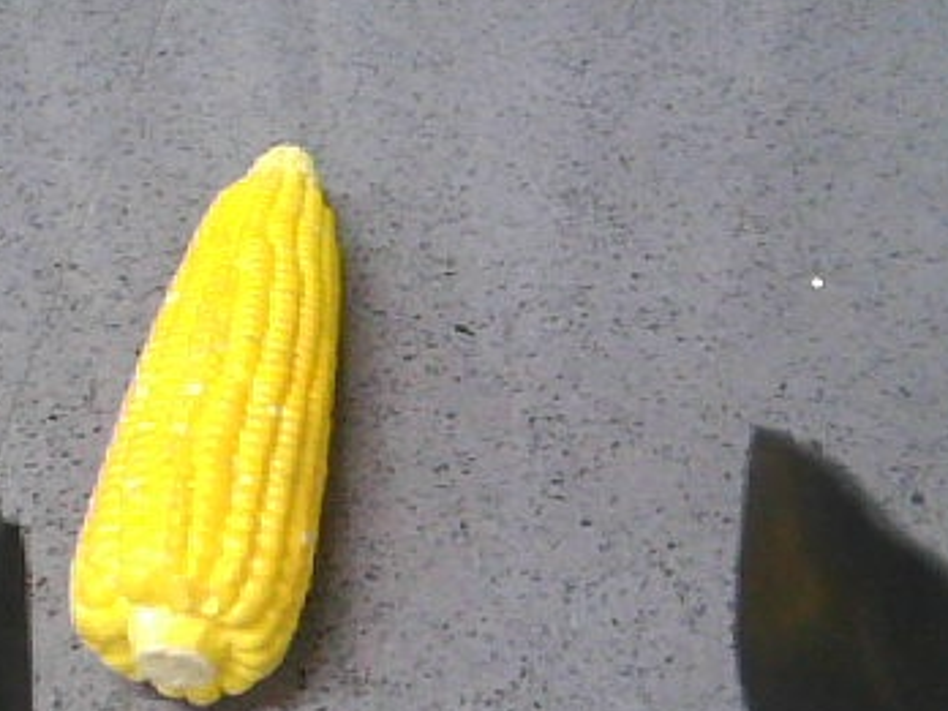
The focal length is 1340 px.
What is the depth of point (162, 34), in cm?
52.2
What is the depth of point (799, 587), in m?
0.103
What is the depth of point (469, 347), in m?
0.382
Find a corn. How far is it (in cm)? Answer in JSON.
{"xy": [200, 527], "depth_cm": 27.7}
